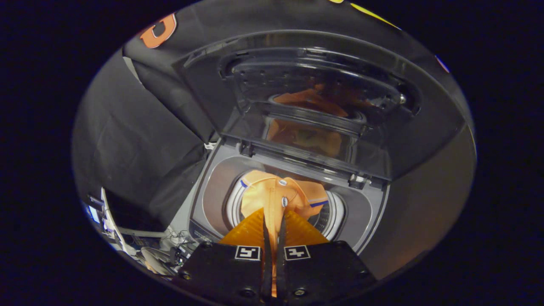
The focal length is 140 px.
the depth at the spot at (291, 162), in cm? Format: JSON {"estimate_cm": 22.9}
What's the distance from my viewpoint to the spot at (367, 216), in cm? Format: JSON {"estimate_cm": 16.2}
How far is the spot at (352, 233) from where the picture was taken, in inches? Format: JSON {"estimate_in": 6.6}
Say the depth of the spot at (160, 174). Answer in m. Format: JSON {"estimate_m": 0.746}
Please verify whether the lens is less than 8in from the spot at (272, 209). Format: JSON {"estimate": true}
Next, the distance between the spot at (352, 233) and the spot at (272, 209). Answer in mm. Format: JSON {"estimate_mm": 170}
